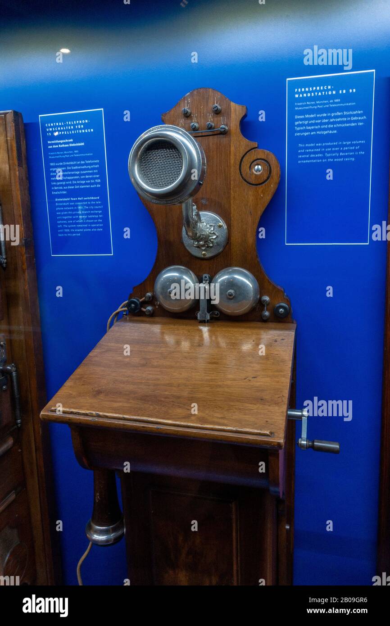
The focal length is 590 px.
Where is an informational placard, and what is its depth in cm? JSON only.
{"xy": [329, 158], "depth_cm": 93.0}
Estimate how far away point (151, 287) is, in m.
1.004
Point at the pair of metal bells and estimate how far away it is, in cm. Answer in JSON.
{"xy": [222, 290], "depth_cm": 94.8}
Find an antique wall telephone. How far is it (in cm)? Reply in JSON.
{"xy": [200, 347], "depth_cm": 84.8}
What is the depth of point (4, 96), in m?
1.084
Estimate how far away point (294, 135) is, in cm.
93.8
